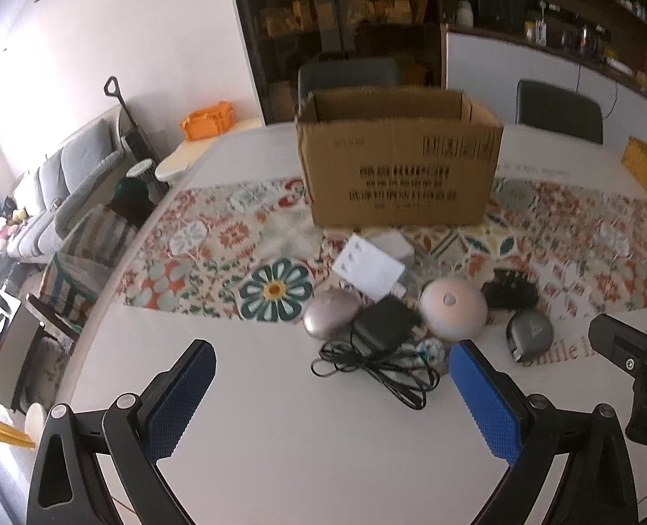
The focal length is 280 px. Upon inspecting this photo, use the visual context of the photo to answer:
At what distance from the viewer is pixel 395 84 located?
845 mm

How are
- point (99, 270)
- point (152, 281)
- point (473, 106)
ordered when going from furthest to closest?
point (99, 270) → point (152, 281) → point (473, 106)

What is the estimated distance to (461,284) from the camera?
26.0 centimetres

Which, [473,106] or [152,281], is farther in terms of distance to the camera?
[152,281]

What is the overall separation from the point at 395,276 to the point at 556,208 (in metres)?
0.34

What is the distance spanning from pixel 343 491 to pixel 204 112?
1870 mm

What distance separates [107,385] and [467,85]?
1.37m

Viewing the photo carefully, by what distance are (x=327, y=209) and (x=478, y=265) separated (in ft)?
0.66

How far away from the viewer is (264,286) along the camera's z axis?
0.34m

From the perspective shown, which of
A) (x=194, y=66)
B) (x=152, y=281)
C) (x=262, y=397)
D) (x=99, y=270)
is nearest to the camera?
(x=262, y=397)

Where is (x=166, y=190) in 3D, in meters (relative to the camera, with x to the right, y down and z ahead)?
(-0.943, -0.425, 1.469)

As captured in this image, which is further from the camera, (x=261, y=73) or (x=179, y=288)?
(x=261, y=73)

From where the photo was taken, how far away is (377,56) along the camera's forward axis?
1.00 m

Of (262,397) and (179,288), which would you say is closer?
(262,397)

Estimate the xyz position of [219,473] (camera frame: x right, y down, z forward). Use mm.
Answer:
(-99, 197, 198)

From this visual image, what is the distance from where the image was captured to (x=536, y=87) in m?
0.52

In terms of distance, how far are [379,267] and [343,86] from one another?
858 millimetres

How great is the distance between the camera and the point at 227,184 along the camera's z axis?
524 mm

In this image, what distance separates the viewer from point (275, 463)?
20.3 centimetres

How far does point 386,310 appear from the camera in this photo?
0.858 ft

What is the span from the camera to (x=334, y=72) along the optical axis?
85.1cm

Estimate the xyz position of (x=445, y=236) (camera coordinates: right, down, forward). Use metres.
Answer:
(0.161, -0.034, 0.349)

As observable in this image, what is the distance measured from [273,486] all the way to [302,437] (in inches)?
2.19
